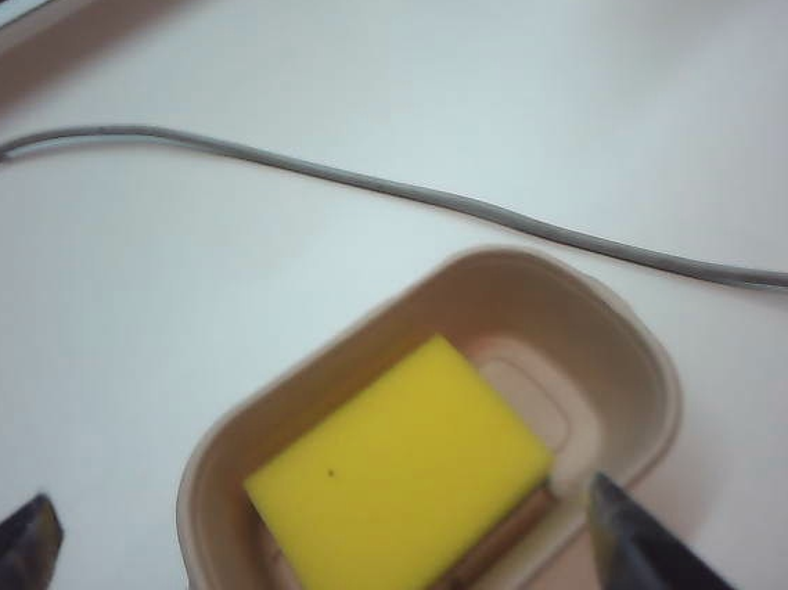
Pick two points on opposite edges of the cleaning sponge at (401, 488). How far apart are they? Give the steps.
Real size ≈ 7.2 cm
Opposite edges: (340, 408), (455, 559)
Size in pixels = √((455 − 340)² + (559 − 408)²) = 190 px
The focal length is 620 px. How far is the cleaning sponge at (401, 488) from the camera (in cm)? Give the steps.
Distance from the camera = focal length × real size ÷ size in pixels = 620 × 7.2 ÷ 190 = 23.5 cm
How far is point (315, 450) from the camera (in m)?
0.254
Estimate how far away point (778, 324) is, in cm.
30.5
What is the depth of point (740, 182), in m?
0.356
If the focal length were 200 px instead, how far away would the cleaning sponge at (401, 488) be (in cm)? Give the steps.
Distance from the camera = focal length × real size ÷ size in pixels = 200 × 7.2 ÷ 190 = 7.6 cm
